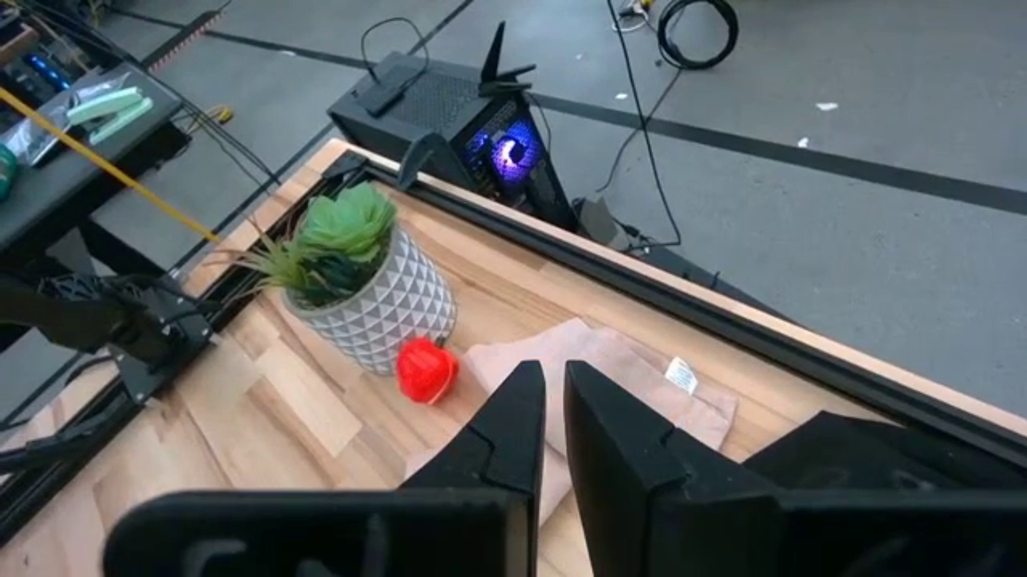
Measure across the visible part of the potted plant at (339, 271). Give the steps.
True span ≈ 15.5 cm
Edges: (304, 219), (397, 356)
Apparent span = √((397 - 304)² + (356 - 219)²) = 166 px
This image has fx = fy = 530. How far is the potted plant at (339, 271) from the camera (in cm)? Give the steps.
Depth = focal length × true span / apparent span = 530 × 15.5 / 166 = 49.5 cm
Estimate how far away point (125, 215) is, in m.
3.25
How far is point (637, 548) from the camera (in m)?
0.07
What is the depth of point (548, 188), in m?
1.37
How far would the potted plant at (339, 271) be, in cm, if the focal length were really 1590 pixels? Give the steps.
Depth = focal length × true span / apparent span = 1590 × 15.5 / 166 = 148.5 cm
